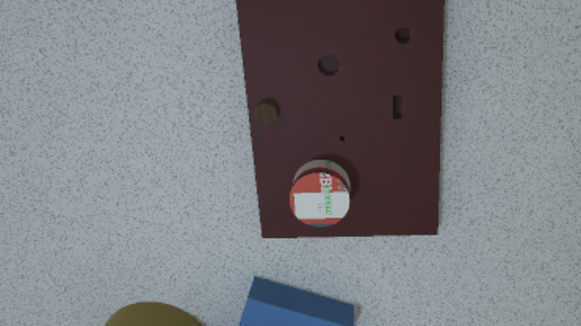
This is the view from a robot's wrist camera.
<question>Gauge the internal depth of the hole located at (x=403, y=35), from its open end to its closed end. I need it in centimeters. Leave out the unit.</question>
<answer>0.8</answer>
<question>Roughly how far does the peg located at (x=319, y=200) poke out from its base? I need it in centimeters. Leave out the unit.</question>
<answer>2.2</answer>
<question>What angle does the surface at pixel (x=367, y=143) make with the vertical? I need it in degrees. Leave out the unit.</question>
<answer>90</answer>
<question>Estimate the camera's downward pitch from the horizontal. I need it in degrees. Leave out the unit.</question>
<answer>66</answer>
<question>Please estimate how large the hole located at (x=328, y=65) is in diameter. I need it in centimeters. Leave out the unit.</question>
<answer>1.3</answer>
